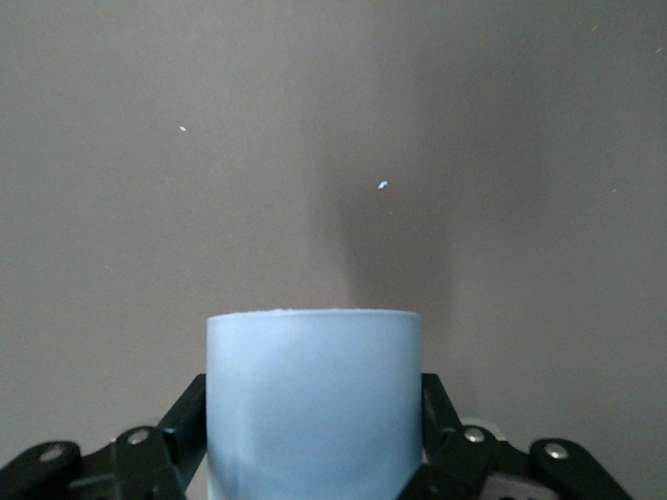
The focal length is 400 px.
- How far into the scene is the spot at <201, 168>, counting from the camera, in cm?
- 28.8cm
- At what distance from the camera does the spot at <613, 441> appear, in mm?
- 278mm
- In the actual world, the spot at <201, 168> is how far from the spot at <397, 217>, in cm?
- 14.4cm
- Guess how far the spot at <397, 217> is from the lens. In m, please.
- 0.284m
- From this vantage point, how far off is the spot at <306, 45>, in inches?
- 11.3in
